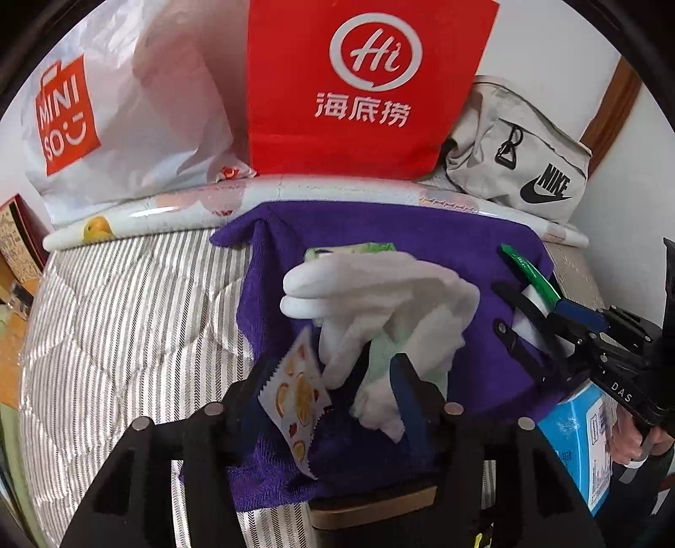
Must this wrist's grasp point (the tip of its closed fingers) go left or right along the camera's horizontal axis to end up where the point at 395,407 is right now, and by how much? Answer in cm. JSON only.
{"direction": "right", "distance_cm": 3.5}

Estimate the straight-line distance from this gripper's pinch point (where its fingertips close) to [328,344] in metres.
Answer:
0.023

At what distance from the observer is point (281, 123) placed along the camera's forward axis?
0.215 meters

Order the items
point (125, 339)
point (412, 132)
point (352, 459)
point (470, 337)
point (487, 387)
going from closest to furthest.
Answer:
point (352, 459)
point (125, 339)
point (487, 387)
point (470, 337)
point (412, 132)

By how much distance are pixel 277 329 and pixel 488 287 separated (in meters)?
0.215

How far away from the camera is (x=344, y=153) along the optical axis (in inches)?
10.02

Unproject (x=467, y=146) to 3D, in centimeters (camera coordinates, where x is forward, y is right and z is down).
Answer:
(26.8, 17.6, -19.2)

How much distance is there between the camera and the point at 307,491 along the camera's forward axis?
0.341ft

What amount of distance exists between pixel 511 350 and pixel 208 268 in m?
0.289

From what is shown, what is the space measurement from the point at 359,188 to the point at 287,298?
0.429ft

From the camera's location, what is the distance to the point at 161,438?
6.1 cm

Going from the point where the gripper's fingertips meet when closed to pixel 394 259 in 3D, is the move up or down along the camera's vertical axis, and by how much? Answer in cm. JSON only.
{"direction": "up", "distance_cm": 5.3}

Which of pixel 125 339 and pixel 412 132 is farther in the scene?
pixel 412 132

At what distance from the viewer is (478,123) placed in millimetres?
244

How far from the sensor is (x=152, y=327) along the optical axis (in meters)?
0.168

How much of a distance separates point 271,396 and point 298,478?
5.5cm

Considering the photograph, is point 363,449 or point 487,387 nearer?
point 363,449

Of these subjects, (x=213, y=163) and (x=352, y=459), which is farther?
(x=213, y=163)

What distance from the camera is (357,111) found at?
0.211m

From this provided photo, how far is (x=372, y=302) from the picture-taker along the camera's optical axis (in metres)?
0.142

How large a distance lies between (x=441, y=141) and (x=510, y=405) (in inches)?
11.52

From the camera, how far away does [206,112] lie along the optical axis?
17.7 centimetres

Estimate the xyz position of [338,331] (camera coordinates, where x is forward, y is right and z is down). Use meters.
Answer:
(0.150, 0.003, 0.023)

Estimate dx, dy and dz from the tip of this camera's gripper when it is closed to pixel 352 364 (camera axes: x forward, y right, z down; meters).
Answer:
(0.023, 0.012, 0.009)

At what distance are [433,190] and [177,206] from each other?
25.6 centimetres

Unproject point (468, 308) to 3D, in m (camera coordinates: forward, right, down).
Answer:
(0.153, 0.088, 0.011)

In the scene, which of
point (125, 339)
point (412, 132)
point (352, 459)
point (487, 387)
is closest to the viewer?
point (352, 459)
